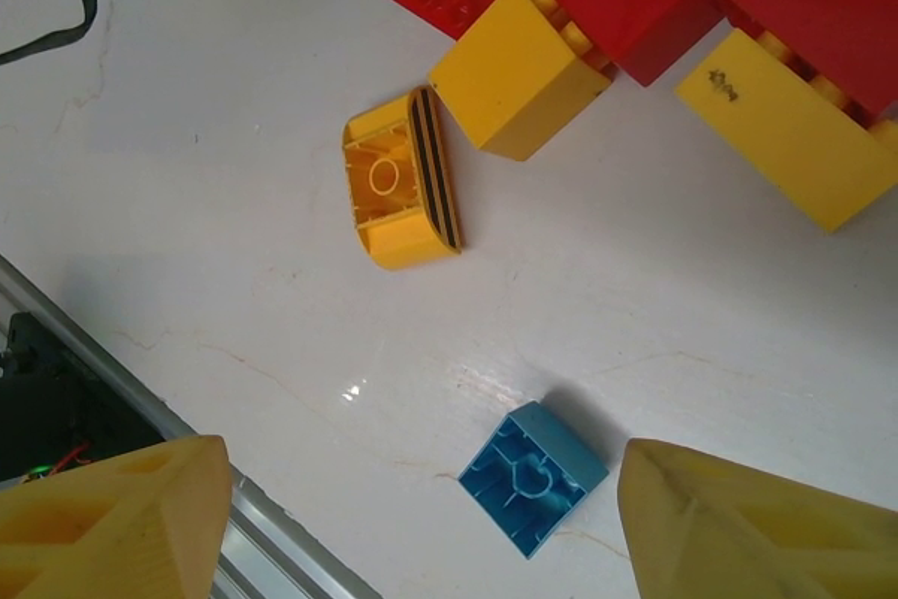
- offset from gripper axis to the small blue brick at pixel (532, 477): 35 mm to the right, then 75 mm down.
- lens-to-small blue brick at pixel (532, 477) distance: 188 mm.
